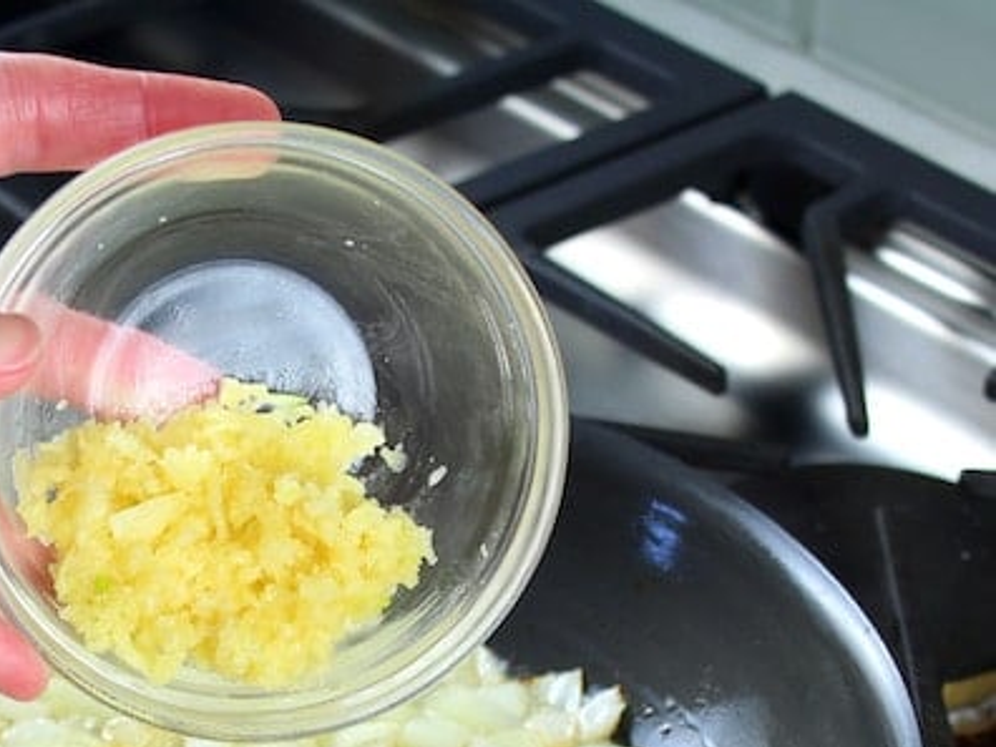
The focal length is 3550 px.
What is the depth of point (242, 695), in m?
0.556
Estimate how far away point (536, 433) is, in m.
0.551
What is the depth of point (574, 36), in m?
0.759
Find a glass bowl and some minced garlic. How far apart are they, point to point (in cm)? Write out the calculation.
Glass bowl: at (300, 325), depth: about 55.6 cm
Minced garlic: at (220, 536), depth: about 54.4 cm
Difference in the image plane: about 3.6 cm
Depth difference = 55.6 - 54.4 = 1.2 cm
Distance = sqrt(difference in the image plane^2 + depth difference^2) = sqrt(3.6^2 + 1.2^2) = 3.8 cm
